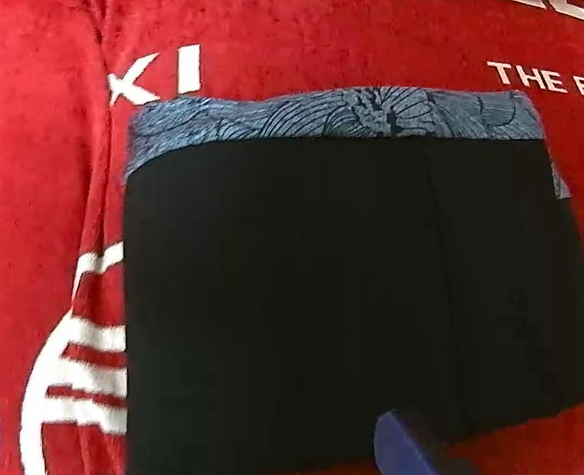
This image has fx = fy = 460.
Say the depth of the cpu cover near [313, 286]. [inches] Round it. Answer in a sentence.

I don't see any cpu cover in this image.

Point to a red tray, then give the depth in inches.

This photo doesn't show any red tray.

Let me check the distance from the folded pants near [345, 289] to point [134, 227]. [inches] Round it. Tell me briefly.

Around 4 in, point to point.

